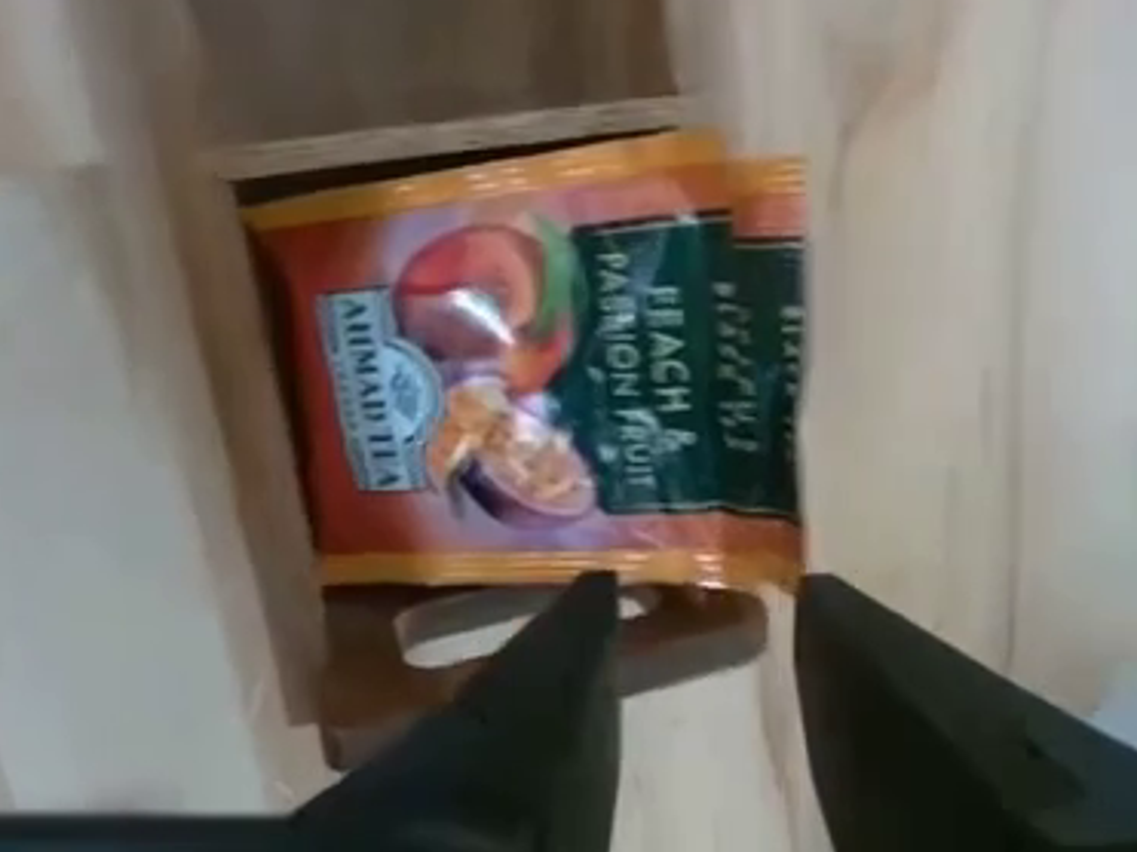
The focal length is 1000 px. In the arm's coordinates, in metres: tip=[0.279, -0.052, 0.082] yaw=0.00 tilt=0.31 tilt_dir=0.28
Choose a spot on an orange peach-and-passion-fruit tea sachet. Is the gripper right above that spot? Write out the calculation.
Orange peach-and-passion-fruit tea sachet: at (537, 304)
Going straight down, the gripper lands at: (608, 494)
Gap right in the picture ≈ -0.009 m
Gap up in the picture ≈ 0.027 m
Picture right, in the arm's axes = (cos(yaw), sin(yaw)) = (cos(0.00), sin(0.00)) = (1.000, 0.000)
Picture up, in the arm's axes = (-sin(yaw), cos(yaw)) = (0.000, 1.000)
Move = gap right · picture right + gap up · picture up = -0.009 · (1.000, 0.000) + 0.027 · (0.000, 1.000) = (-0.009, 0.027) m
New position = tip + move = (0.279, -0.052) + (-0.009, 0.027) = (0.270, -0.025) m
Length of the move = √((-0.009)² + 0.027²) = 0.028 m
Lined up (within 0.02 m)? 0.028 ≥ 0.02, so no
